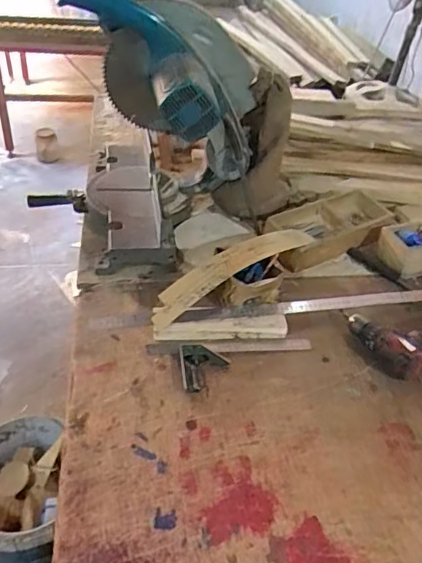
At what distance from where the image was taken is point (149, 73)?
35.81 inches

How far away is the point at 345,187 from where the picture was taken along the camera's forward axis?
121.8 cm

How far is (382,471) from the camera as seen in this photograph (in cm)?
74.1

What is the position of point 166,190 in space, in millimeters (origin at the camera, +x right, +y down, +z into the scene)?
(-94, -192, 1110)

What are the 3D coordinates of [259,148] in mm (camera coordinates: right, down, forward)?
(98, -266, 1041)

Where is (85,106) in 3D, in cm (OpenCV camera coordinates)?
(-60.4, -84.1, 252.2)

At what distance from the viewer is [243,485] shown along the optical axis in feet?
2.36

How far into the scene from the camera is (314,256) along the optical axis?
104.2cm

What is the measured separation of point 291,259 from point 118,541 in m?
0.57

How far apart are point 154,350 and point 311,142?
0.66 metres

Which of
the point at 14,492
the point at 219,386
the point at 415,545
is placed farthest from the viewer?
the point at 14,492

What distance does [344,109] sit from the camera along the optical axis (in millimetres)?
1420

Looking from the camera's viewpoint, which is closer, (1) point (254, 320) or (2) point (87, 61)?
(1) point (254, 320)

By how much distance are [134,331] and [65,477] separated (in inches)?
10.43

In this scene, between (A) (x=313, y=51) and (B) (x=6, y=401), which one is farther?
(A) (x=313, y=51)

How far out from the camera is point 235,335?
902mm

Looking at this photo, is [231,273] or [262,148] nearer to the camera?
[231,273]

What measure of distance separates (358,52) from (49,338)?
1.97 m

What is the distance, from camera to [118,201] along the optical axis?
43.04 inches

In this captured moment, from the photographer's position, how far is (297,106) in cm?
134.9

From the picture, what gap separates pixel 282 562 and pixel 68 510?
0.915 ft

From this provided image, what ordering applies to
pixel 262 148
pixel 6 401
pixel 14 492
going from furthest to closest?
pixel 6 401
pixel 14 492
pixel 262 148

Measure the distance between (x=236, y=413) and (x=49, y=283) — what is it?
4.304 ft
